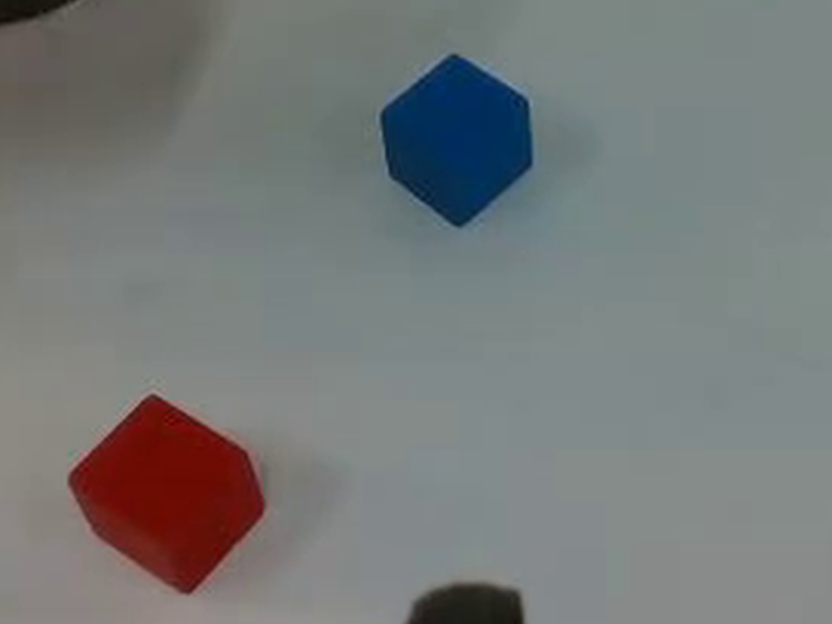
Q: If this image loads line by line from the top down, which of the small blue cube seen at x=457, y=136 or the small red cube seen at x=169, y=487 appears on screen first?
A: the small blue cube
Q: Does a tool sliding straight from the small blue cube seen at x=457, y=136 to the small red cube seen at x=169, y=487 move toward the image's left edge?
A: yes
Q: If the camera were pointing due south, would the small blue cube seen at x=457, y=136 be east or west of the small red cube seen at x=169, y=487?
A: west
